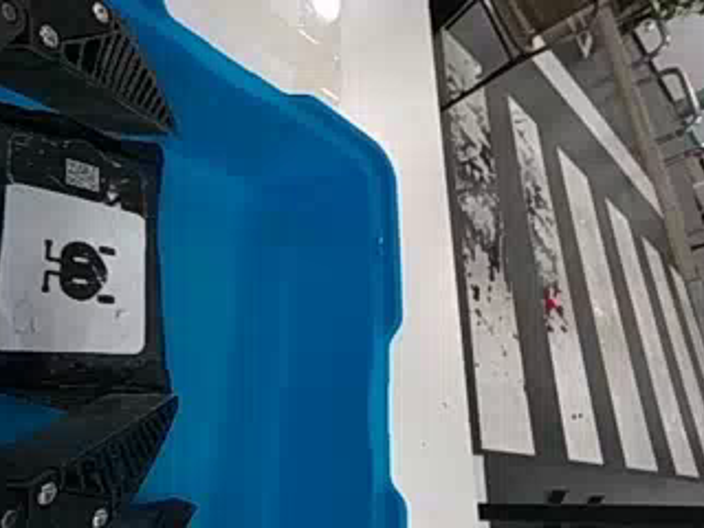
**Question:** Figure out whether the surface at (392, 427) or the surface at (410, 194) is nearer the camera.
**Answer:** The surface at (392, 427)

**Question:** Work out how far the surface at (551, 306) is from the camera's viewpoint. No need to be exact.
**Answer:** Around 2.6 m

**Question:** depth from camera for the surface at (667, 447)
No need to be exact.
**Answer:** Around 3.2 m

